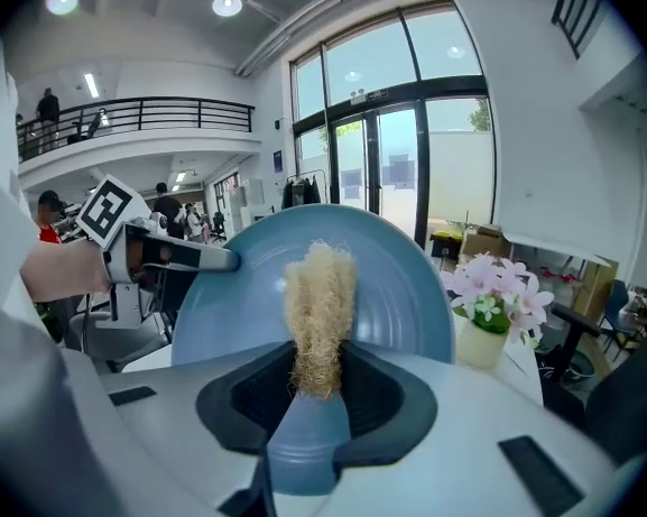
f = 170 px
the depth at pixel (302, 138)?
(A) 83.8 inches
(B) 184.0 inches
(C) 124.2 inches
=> C
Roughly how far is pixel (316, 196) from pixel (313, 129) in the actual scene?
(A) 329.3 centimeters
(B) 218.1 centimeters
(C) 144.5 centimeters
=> C
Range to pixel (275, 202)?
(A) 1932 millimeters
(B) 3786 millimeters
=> B
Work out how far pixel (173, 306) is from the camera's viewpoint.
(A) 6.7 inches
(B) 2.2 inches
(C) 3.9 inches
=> A
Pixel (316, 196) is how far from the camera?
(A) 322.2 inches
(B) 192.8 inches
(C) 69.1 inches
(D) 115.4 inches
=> D
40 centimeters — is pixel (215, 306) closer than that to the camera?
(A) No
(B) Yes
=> B
